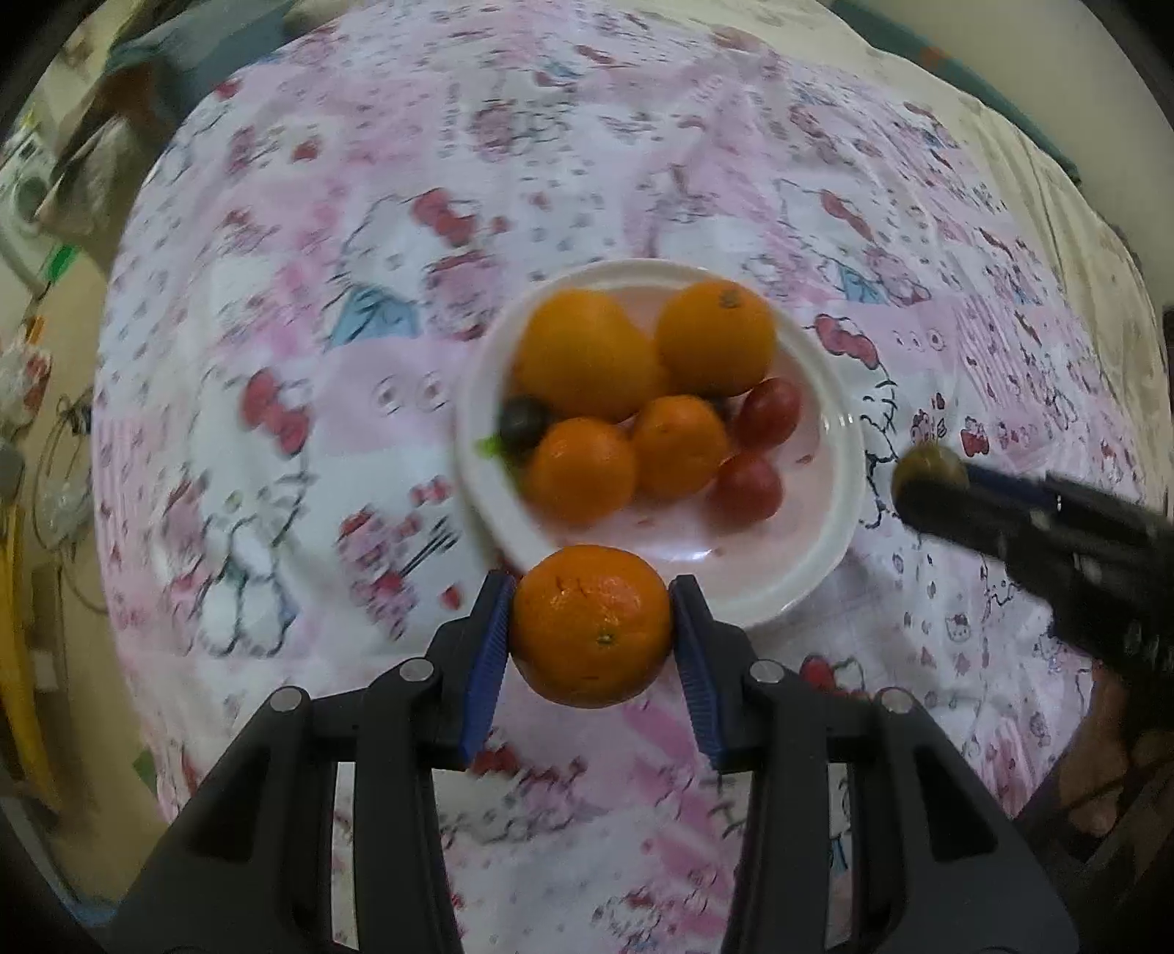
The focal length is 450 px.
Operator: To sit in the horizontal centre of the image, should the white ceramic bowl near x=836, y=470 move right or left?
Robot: Left
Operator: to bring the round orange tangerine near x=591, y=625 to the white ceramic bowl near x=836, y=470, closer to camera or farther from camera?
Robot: Farther
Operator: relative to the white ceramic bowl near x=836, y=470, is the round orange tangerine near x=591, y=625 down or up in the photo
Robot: Down
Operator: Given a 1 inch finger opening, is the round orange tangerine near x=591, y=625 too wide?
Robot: Yes
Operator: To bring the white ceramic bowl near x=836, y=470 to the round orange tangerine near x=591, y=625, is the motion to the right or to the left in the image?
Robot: Left
